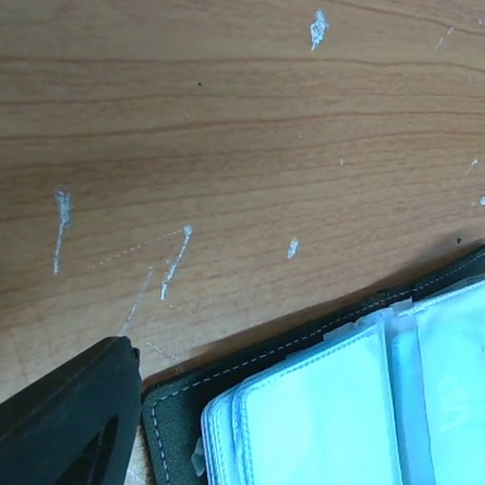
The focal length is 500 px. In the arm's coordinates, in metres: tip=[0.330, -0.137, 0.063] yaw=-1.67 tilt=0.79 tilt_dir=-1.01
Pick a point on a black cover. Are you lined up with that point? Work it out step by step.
Black cover: pixel (174, 403)
Spot straight below the gripper: (199, 318)
Offset right in the image ~ -0.008 m
Offset up in the image ~ -0.021 m
Image right, in the arm's axes = (cos(yaw), sin(yaw)) = (cos(-1.67), sin(-1.67)) = (-0.099, -0.995)
Image up, in the arm's axes = (-sin(yaw), cos(yaw)) = (0.995, -0.099)
Move = offset right * image right + offset up * image up = -0.008 * (-0.099, -0.995) + (-0.021) * (0.995, -0.099) = (-0.020, 0.010) m
Goal = tip + move = (0.330, -0.137) + (-0.020, 0.010) = (0.310, -0.127) m
Distance to move = sqrt((-0.020)**2 + 0.010**2) = 0.022 m
Lined up (within 0.02 m)? 0.022 >= 0.02, so no
